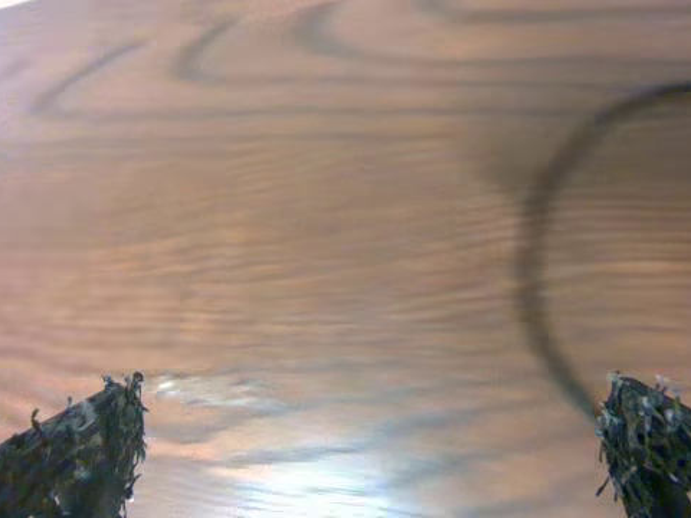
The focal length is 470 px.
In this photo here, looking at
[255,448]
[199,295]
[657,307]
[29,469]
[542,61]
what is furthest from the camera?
[199,295]

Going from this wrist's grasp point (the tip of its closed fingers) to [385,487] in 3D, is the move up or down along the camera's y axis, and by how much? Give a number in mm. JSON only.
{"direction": "down", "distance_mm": 78}

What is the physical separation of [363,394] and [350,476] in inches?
1.62

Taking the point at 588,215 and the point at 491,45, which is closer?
the point at 588,215

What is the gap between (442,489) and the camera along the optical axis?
0.719 feet

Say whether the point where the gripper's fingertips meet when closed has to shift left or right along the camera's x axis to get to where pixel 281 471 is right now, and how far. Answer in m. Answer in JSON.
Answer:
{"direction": "left", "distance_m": 0.037}

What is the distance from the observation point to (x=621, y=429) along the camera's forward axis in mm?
80

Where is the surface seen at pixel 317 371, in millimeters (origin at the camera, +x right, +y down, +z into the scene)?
(-15, 61, 252)

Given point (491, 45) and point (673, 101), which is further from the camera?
point (491, 45)

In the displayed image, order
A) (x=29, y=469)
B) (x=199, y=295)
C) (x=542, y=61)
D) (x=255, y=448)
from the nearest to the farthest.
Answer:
(x=29, y=469), (x=542, y=61), (x=255, y=448), (x=199, y=295)

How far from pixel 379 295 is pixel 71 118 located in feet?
0.921

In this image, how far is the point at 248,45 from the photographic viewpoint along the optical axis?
30.6 centimetres

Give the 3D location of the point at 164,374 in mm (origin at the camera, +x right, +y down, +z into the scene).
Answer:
(-110, 71, 288)

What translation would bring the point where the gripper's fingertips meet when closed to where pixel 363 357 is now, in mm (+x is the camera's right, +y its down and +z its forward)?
(7, 17, 149)

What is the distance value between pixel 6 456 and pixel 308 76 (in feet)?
0.841

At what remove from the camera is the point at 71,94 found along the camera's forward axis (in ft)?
1.186

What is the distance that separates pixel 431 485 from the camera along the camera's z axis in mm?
221

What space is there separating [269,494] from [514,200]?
20.0 cm

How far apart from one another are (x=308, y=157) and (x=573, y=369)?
179 millimetres

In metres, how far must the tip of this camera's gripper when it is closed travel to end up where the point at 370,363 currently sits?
0.149

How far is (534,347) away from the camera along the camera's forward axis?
0.703ft

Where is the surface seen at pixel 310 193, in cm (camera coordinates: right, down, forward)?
(-2.0, -3.8, 27.1)

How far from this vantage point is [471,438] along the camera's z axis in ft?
0.717

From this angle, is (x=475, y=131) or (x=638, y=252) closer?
(x=638, y=252)

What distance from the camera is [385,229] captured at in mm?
250

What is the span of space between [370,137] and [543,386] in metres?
0.157

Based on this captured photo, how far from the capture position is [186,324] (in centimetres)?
28.8
